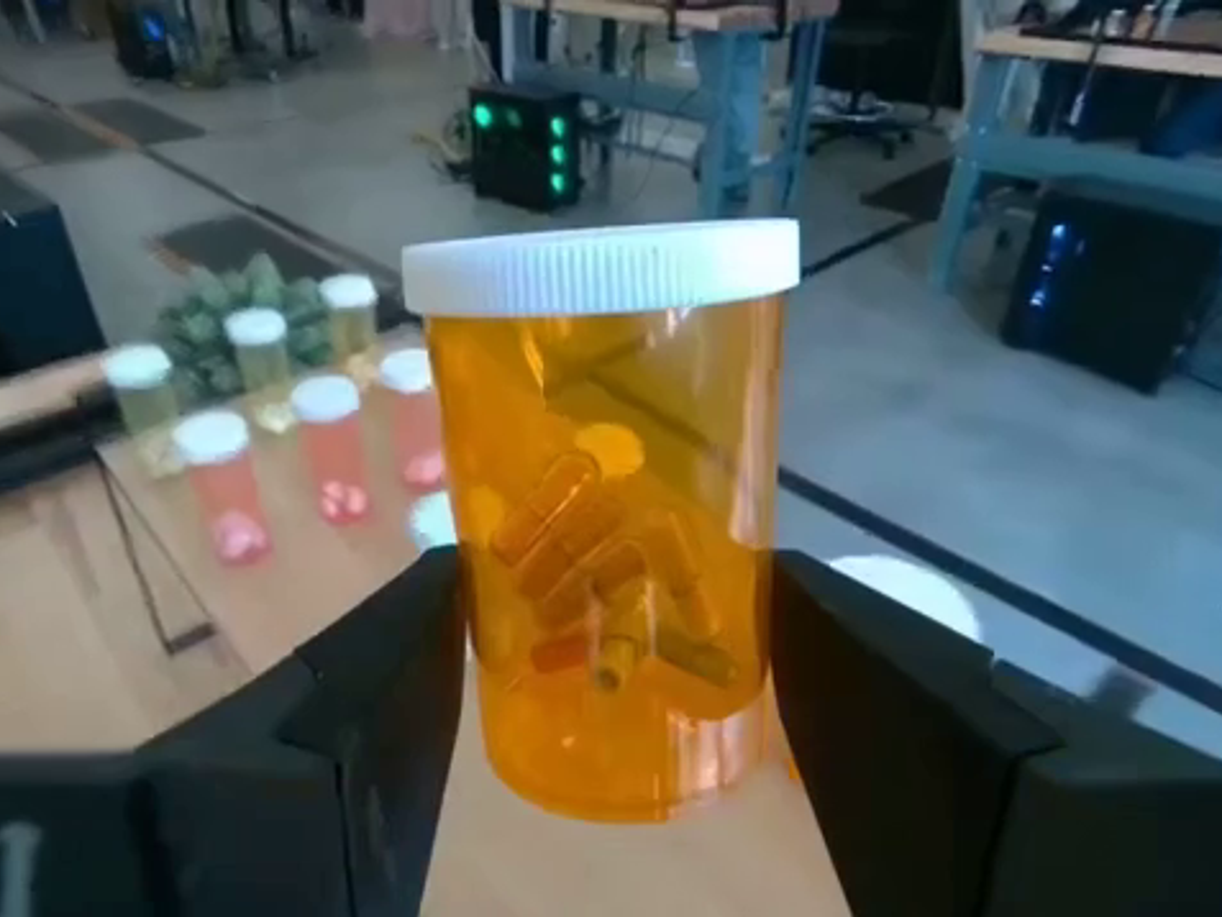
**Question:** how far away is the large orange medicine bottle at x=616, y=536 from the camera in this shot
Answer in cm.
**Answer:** 9.0 cm

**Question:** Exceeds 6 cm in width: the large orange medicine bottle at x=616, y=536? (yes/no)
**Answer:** No

